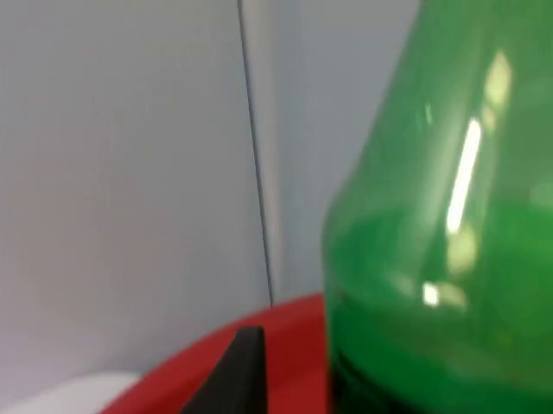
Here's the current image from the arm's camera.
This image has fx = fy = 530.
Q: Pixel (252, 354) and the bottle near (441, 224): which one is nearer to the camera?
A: pixel (252, 354)
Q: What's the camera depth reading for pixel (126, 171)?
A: 26.7 centimetres
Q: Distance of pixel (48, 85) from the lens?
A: 23.0 centimetres
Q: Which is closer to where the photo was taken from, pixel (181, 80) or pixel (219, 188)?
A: pixel (181, 80)
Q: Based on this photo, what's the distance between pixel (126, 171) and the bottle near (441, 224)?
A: 19.2 centimetres
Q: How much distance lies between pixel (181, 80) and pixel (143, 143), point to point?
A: 3.6 centimetres
